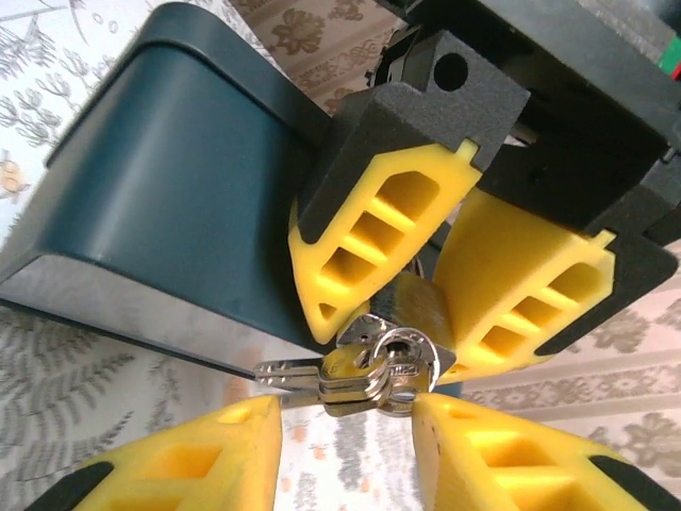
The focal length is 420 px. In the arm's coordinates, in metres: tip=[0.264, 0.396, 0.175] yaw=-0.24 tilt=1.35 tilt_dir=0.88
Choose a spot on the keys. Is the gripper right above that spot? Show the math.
Keys: at (341, 375)
Where the gripper would land: (348, 413)
Offset right in the image ≈ 0.001 m
Offset up in the image ≈ 0.009 m
Image right, in the arm's axes = (cos(yaw), sin(yaw)) = (cos(-0.24), sin(-0.24)) = (0.971, -0.238)
Image up, in the arm's axes = (-sin(yaw), cos(yaw)) = (0.238, 0.971)
Move = offset right × image right + offset up × image up = 0.001 × (0.971, -0.238) + 0.009 × (0.238, 0.971) = (0.003, 0.009) m
Target = tip + move = (0.264, 0.396) + (0.003, 0.009) = (0.267, 0.405) m
Distance to move = √(0.003² + 0.009²) = 0.009 m
Lined up (within 0.02 m)? 0.009 < 0.02, so yes
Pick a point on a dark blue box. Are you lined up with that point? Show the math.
Dark blue box: at (160, 181)
Where the gripper would land: (348, 413)
Offset right in the image ≈ -0.048 m
Offset up in the image ≈ 0.042 m
Image right, in the arm's axes = (cos(yaw), sin(yaw)) = (cos(-0.24), sin(-0.24)) = (0.971, -0.238)
Image up, in the arm's axes = (-sin(yaw), cos(yaw)) = (0.238, 0.971)
Move = offset right × image right + offset up × image up = -0.048 × (0.971, -0.238) + 0.042 × (0.238, 0.971) = (-0.037, 0.052) m
Target = tip + move = (0.264, 0.396) + (-0.037, 0.052) = (0.227, 0.448) m
Distance to move = √((-0.037)² + 0.052²) = 0.064 m
Lined up (within 0.02 m)? 0.064 ≥ 0.02, so no
